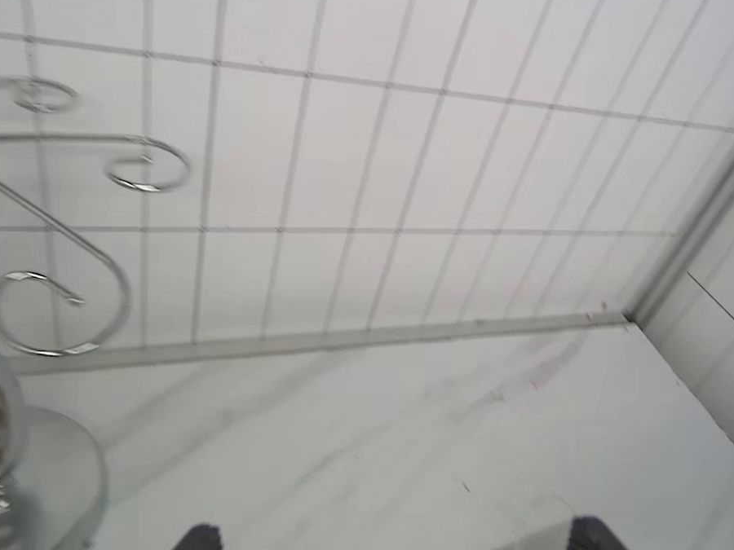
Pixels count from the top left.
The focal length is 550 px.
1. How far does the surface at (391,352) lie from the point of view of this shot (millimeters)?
665 mm
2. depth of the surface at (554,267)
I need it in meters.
0.733 m
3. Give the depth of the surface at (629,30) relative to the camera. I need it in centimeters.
53.2 cm
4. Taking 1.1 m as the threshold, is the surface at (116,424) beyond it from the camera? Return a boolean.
false
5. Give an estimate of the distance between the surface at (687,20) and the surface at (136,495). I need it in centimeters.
67.1 cm
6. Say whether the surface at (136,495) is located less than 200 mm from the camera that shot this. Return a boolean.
false
